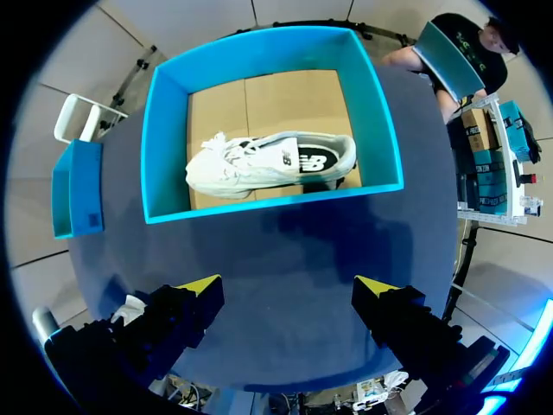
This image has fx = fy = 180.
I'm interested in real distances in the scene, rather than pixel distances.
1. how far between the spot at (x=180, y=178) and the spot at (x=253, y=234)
19.0 cm.
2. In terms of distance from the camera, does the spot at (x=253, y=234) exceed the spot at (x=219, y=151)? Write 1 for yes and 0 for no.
1
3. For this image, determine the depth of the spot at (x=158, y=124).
23.3 cm.
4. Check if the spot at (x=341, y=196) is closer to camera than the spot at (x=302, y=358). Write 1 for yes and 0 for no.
1
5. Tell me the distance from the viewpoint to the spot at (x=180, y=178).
31.5 cm.
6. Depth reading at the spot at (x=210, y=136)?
33.4 cm.
